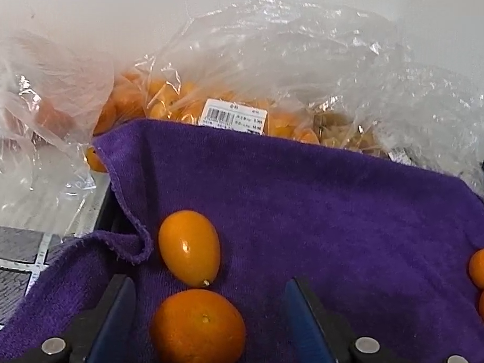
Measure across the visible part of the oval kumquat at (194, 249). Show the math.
Physical size ≈ 3.1 cm
Edges: (158, 249), (220, 249)
Size in pixels = 220 - 158 = 62 px
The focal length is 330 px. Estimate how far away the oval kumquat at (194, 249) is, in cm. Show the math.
Distance = focal length × physical size / size in pixels = 330 × 3.1 / 62 = 16.5 cm
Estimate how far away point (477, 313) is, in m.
0.171
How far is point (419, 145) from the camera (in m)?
0.310
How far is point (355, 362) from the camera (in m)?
0.068
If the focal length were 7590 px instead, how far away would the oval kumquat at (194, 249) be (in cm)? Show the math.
Distance = focal length × physical size / size in pixels = 7590 × 3.1 / 62 = 379.5 cm
